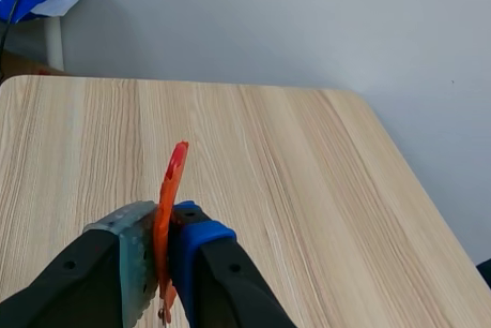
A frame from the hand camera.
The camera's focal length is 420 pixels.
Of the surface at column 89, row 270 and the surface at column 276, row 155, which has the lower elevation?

the surface at column 276, row 155

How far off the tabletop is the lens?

roughly 37.9 cm

